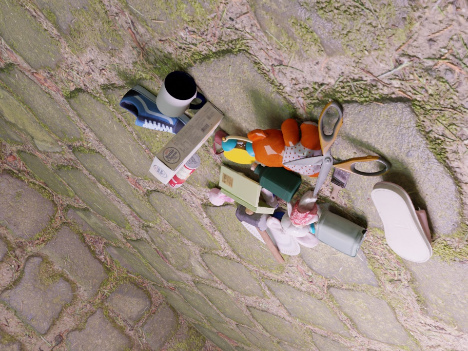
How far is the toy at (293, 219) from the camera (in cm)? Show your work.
Opposite edges: (309, 190), (309, 247)
Real size across the view: about 15.5 cm
Apparent size = 247 - 190 = 57 px
Focal length: about 450 px
Depth = focal length * real size / apparent size = 450 * 15.5 / 57 = 122.4 cm
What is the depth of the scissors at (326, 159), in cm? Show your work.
Opposite edges: (327, 103), (385, 172)
Real size across the view: about 18.8 cm
Apparent size = sqrt((385 - 327)^2 + (172 - 103)^2) = 90 px
Depth = focal length * real size / apparent size = 450 * 18.8 / 90 = 94.0 cm
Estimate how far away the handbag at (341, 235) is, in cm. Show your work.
Opposite edges: (317, 222), (361, 244)
Real size across the view: about 12.8 cm
Apparent size = sqrt((361 - 317)^2 + (244 - 222)^2) = 49 px
Depth = focal length * real size / apparent size = 450 * 12.8 / 49 = 117.6 cm
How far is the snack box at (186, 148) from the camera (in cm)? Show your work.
Opposite edges: (217, 108), (154, 176)
Real size across the view: about 23.0 cm
Apparent size = sqrt((217 - 154)^2 + (176 - 108)^2) = 93 px
Depth = focal length * real size / apparent size = 450 * 23.0 / 93 = 111.3 cm
